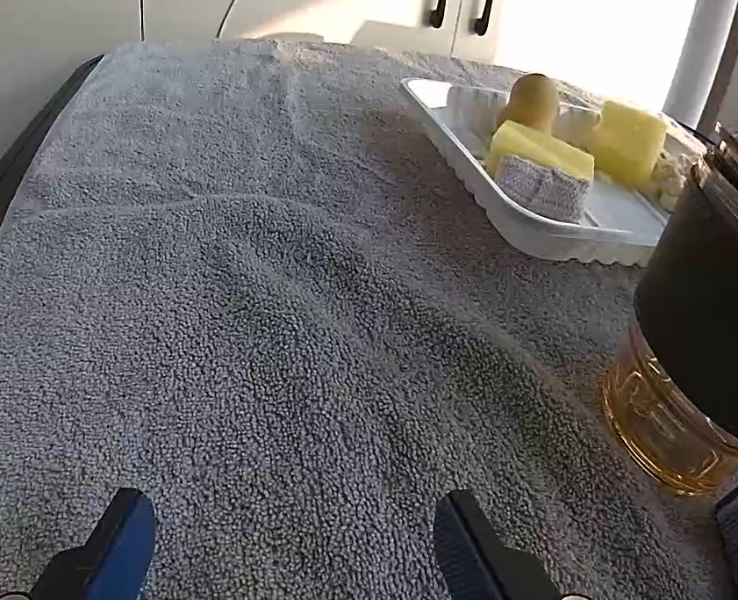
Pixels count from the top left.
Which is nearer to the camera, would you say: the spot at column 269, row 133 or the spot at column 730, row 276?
the spot at column 730, row 276

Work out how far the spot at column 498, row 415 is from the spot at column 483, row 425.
8 mm

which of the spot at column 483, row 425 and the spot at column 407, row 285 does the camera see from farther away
the spot at column 407, row 285

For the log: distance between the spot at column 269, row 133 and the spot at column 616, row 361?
241 mm

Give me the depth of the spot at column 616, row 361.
196 mm

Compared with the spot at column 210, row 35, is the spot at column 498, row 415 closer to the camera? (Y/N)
Y

